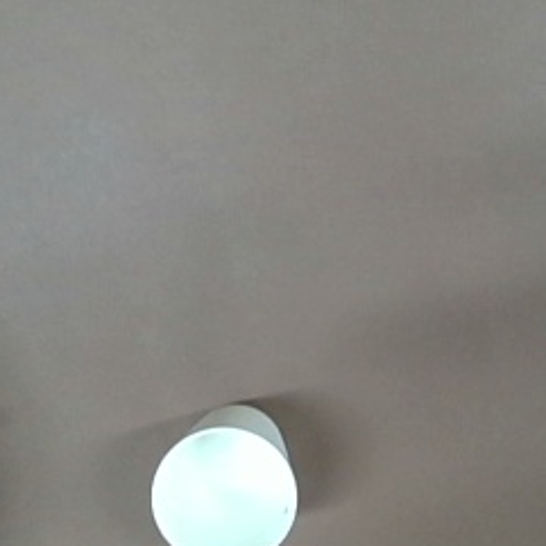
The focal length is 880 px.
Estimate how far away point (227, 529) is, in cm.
45.9
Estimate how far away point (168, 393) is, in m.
0.537
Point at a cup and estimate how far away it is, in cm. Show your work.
Position in the image: (225, 495)
Edges: (181, 440), (279, 544)
Apparent size = √((279 - 181)² + (544 - 440)²) = 143 px
True size ≈ 7.5 cm
Depth = focal length × true size / apparent size = 880 × 7.5 / 143 = 46.2 cm
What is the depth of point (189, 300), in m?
0.529
